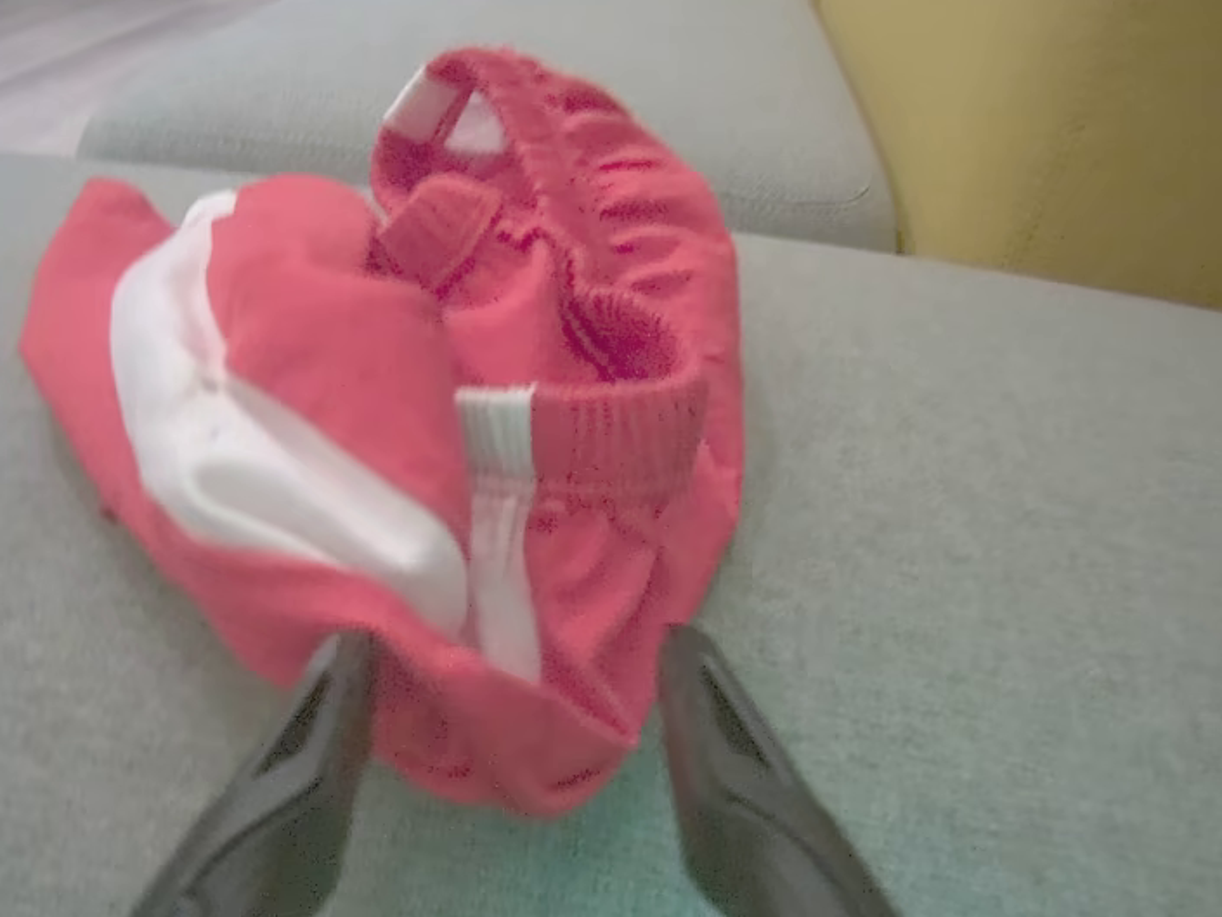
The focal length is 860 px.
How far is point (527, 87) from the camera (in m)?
0.210
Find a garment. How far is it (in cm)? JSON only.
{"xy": [399, 403], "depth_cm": 13.1}
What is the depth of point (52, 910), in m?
0.128
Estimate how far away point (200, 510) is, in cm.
12.7
